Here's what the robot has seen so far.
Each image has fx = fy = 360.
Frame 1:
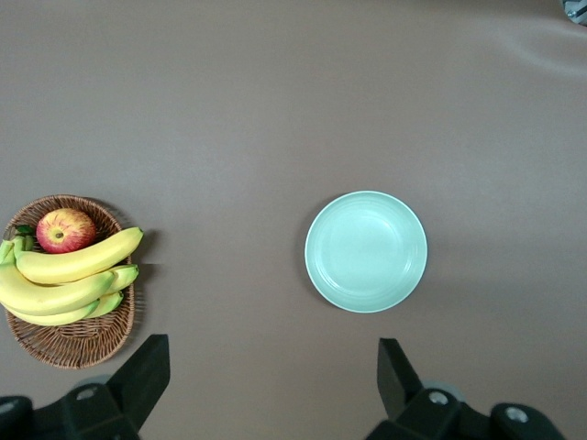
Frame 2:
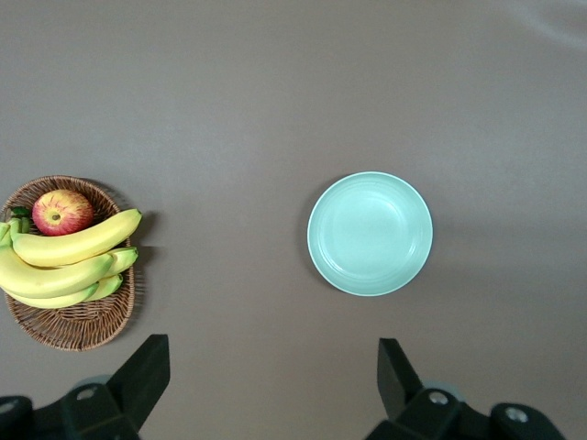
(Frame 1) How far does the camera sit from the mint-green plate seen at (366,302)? About 58.9 cm from the camera.
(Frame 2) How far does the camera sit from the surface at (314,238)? Its depth is about 57.0 cm.
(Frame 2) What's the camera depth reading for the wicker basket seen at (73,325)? The depth is 58.4 cm.
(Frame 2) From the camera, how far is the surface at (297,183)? 57.6 cm from the camera.
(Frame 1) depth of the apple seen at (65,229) 51.9 cm, roughly.
